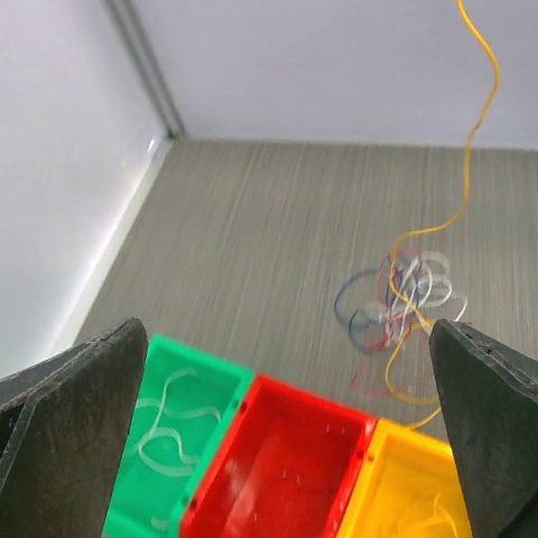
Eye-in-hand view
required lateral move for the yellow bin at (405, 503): right
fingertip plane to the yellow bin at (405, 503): 3.9 centimeters
